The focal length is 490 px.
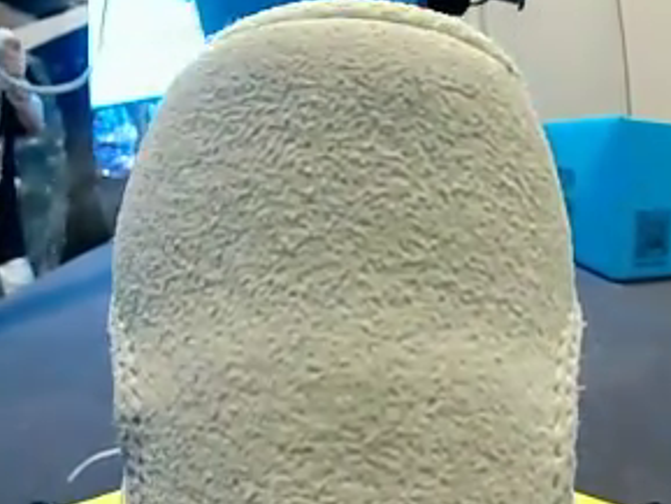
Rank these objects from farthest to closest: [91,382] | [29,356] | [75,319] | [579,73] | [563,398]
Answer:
[579,73], [75,319], [29,356], [91,382], [563,398]

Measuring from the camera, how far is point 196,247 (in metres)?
0.063

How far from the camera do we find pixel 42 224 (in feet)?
6.848

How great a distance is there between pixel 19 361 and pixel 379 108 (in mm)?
343

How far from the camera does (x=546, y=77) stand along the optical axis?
6.961 feet

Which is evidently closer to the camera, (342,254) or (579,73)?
(342,254)

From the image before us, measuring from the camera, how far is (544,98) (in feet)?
7.020

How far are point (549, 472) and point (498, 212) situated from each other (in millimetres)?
36

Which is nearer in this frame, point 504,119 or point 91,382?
point 504,119

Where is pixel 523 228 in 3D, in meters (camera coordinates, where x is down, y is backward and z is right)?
(-0.004, -0.064, 0.026)

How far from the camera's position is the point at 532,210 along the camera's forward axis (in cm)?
6.5

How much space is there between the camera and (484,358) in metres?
0.058

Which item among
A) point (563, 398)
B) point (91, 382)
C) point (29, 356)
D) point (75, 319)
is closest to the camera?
point (563, 398)

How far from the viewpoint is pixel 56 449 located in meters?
0.185

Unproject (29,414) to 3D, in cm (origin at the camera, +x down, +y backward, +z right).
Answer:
(8.3, -21.6, -16.7)

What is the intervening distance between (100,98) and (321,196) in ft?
6.510

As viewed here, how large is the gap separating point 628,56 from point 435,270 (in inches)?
108.25

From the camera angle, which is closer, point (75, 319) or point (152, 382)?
point (152, 382)

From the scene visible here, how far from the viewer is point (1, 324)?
0.391 metres

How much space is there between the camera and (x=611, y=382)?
210 millimetres

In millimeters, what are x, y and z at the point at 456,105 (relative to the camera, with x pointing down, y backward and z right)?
(-21, -65, 17)

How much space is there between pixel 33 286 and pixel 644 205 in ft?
2.215
